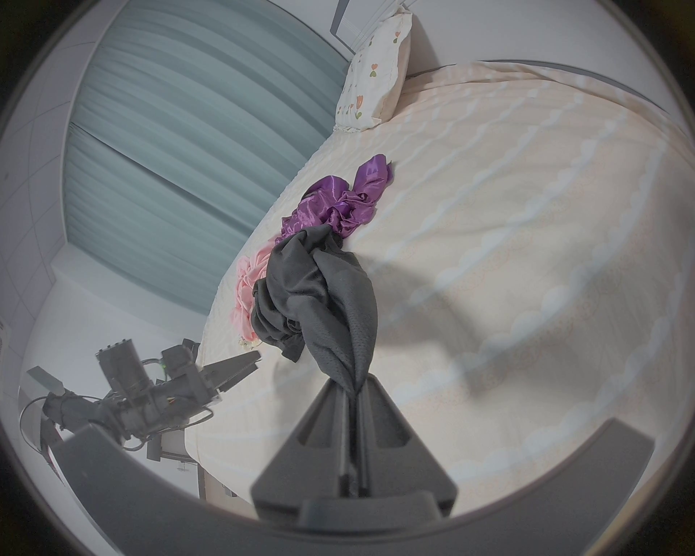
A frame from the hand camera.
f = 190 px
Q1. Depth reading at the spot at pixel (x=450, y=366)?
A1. 5.2 inches from the camera.

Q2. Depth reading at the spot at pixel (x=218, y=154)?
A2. 43.0 inches from the camera.

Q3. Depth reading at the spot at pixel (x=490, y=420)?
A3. 3.6 inches from the camera.

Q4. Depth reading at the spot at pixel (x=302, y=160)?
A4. 50.5 inches from the camera.

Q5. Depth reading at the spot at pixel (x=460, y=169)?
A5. 7.9 inches from the camera.

